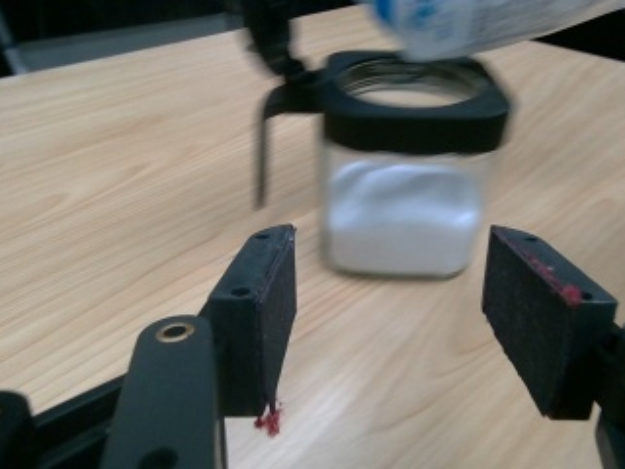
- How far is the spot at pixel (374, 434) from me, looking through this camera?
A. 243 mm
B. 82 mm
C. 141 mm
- C
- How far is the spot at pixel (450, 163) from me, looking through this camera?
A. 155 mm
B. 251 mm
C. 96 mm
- A
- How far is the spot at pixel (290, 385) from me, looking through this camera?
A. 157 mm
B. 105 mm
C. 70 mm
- A
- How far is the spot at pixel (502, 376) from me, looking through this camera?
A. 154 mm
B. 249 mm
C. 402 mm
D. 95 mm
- A
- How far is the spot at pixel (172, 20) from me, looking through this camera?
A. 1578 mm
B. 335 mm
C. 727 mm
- A
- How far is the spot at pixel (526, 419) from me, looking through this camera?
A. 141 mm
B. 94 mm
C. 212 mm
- A
